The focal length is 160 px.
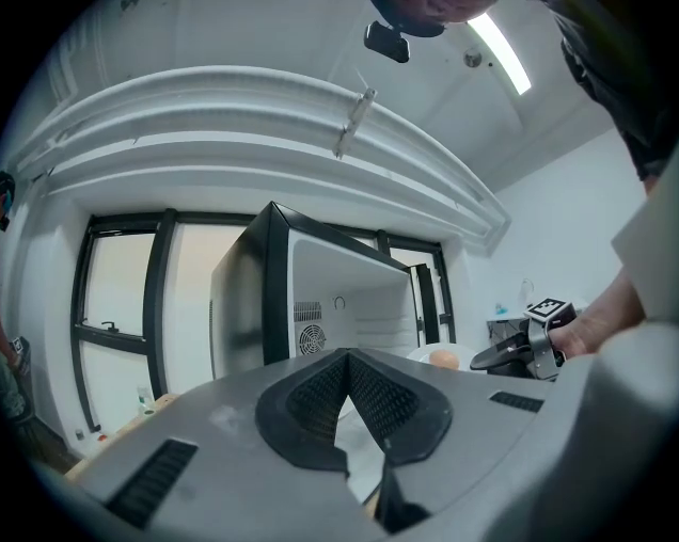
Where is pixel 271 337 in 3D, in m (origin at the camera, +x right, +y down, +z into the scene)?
(-0.052, 0.051, 0.114)

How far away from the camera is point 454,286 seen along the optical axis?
1.601 meters

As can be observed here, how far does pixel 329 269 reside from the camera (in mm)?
265

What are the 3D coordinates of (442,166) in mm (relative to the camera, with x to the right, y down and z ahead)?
(764, -781, 956)

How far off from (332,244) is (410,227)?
1.420 metres

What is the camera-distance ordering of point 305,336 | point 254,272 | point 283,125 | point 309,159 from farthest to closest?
point 309,159 → point 283,125 → point 305,336 → point 254,272

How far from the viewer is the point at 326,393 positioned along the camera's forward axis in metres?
0.082

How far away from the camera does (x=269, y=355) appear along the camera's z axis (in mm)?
109

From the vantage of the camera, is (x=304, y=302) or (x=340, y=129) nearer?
(x=304, y=302)

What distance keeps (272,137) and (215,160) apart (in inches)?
15.70

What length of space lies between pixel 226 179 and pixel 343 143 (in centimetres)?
68.4

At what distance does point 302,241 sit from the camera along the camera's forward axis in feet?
0.532

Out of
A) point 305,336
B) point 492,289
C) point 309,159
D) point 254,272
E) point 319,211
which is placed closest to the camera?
point 254,272

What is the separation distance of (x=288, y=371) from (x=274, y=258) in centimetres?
8.8

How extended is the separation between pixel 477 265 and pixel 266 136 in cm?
243.0

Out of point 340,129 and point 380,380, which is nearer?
point 380,380

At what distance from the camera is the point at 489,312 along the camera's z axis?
5.189 feet

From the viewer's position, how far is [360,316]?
500 millimetres

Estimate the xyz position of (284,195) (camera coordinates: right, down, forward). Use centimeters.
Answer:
(-33.1, -45.2, 89.3)

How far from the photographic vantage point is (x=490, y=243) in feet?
6.190

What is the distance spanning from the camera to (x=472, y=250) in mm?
1672

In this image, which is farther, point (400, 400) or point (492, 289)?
point (492, 289)

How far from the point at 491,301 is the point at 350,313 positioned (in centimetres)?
234.2
